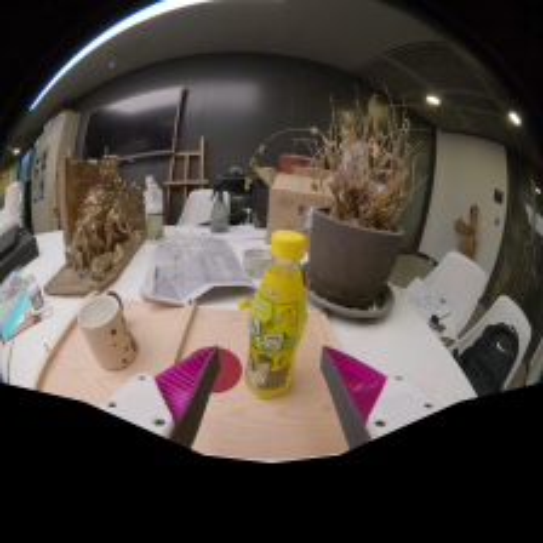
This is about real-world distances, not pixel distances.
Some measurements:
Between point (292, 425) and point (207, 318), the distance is 26 cm.
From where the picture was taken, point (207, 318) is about 40 cm away.
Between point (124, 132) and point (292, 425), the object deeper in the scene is point (124, 132).
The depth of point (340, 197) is 45 cm.
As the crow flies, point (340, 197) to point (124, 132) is 271 cm.
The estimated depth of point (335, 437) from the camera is 20 cm.
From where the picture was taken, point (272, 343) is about 21 cm away.
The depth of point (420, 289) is 106 cm.
